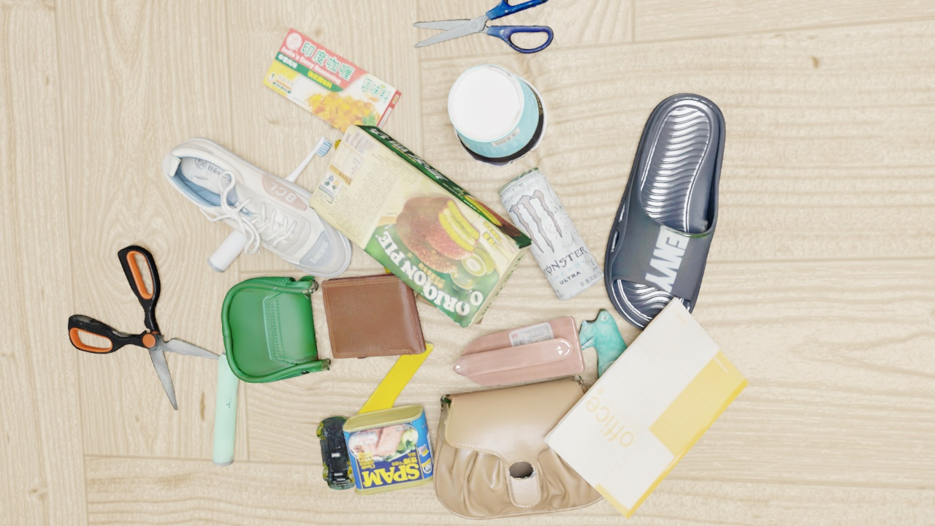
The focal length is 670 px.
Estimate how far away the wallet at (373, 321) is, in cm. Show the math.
Edges: (325, 316), (419, 316)
Actual size parallel to the image plane: about 11.3 cm
Size in pixels = 419 - 325 = 94 px
Depth = focal length * actual size / size in pixels = 670 * 11.3 / 94 = 80.5 cm
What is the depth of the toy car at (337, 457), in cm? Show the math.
Edges: (330, 416), (339, 489)
Actual size parallel to the image plane: about 9.1 cm
Size in pixels = sqrt((339 - 330)^2 + (489 - 416)^2) = 74 px
Depth = focal length * actual size / size in pixels = 670 * 9.1 / 74 = 82.4 cm
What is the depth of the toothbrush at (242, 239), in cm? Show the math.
Edges: (328, 140), (212, 268)
Actual size parallel to the image plane: about 21.7 cm
Size in pixels = sqrt((328 - 212)^2 + (268 - 140)^2) = 173 px
Depth = focal length * actual size / size in pixels = 670 * 21.7 / 173 = 84.0 cm
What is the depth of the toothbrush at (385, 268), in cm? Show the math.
Edges: (336, 142), (387, 273)
Actual size parallel to the image plane: about 17.3 cm
Size in pixels = sqrt((387 - 336)^2 + (273 - 142)^2) = 141 px
Depth = focal length * actual size / size in pixels = 670 * 17.3 / 141 = 82.2 cm
